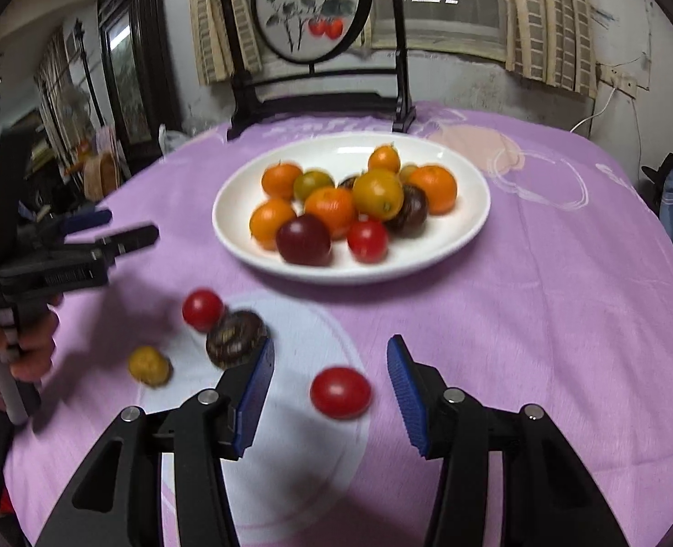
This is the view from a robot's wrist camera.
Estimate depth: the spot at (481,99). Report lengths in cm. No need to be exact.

80cm

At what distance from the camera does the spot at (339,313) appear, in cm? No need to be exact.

18cm

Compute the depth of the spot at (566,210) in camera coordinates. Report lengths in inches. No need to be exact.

9in

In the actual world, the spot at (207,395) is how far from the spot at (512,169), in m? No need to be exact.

0.38m

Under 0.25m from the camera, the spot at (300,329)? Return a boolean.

true

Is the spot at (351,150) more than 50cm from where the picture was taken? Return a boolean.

false

